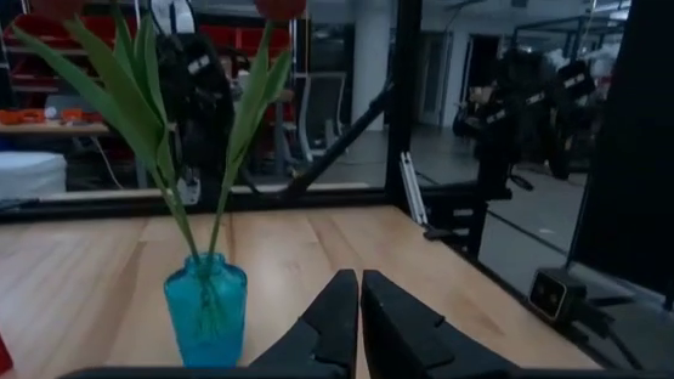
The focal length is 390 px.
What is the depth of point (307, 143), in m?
3.343
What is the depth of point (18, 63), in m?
2.996
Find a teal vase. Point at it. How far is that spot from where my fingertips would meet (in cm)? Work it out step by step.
Where the fingertips would meet: at (364, 290), depth ≈ 11.0 cm
Teal vase: at (205, 309), depth ≈ 32.8 cm
Forward = object depth - fingertip depth = 32.8 - 11.0 = 21.8 cm
Right of the fingertips ≈ -11.2 cm
Down from the fingertips ≈ 5.4 cm
Straight-line distance = sqrt(forward^2 + right^2 + down^2) = sqrt(21.8^2 + (-11.2)^2 + 5.4^2) = 25.1 cm
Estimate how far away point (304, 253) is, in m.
0.581
